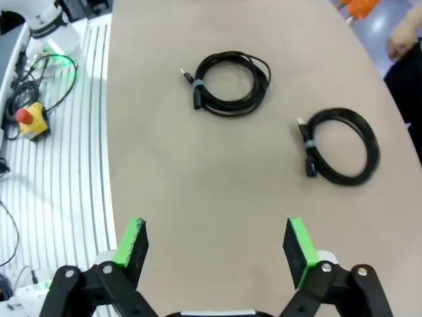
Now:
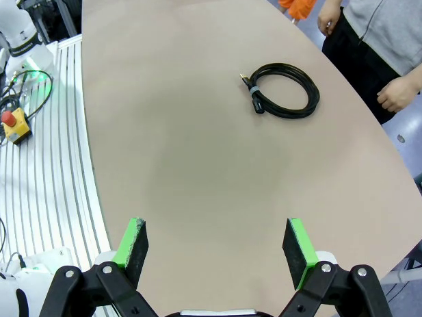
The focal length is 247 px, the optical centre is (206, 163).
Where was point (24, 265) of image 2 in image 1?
[36, 281]
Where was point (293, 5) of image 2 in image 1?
[353, 2]
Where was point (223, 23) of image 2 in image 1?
[282, 33]
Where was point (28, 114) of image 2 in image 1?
[48, 107]
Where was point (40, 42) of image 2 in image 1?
[65, 23]
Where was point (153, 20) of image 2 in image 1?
[197, 15]
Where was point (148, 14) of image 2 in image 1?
[192, 6]
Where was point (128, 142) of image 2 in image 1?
[153, 190]
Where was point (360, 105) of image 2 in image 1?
[418, 171]
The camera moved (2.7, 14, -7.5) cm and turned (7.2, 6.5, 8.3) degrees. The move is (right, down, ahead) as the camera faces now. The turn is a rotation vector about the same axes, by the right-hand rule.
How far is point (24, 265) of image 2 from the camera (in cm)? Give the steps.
In image 1: (36, 281)
Lens distortion: too large to triangulate
Depth ≈ 40.5 cm
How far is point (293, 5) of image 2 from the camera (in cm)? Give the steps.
In image 1: (353, 2)
Lens distortion: too large to triangulate
Depth ≈ 156.4 cm
